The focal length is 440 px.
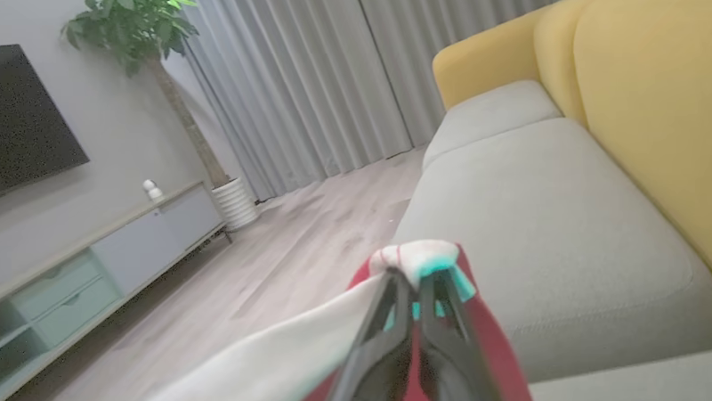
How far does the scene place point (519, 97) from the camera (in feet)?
6.658

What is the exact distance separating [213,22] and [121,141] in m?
1.355

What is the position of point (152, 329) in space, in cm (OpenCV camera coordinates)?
(-103.9, 66.5, 233.9)

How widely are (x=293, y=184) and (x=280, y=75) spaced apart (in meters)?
1.001

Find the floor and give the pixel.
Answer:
[287,257]

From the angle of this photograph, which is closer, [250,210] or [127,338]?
[127,338]

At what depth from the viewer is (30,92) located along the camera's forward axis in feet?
8.925

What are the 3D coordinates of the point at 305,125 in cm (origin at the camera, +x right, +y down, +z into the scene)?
(-43.8, -66.4, 409.1)

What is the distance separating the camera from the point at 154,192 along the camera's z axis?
10.772 feet

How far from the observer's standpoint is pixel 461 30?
349.2cm

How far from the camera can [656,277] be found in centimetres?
54.1

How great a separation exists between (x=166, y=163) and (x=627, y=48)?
3.365 metres

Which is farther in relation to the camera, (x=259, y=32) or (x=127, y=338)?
(x=259, y=32)

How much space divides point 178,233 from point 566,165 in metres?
2.594

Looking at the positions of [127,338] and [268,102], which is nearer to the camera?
[127,338]

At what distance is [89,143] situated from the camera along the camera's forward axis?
301.8cm

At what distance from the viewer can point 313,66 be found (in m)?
3.865

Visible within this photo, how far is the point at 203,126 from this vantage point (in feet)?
13.202
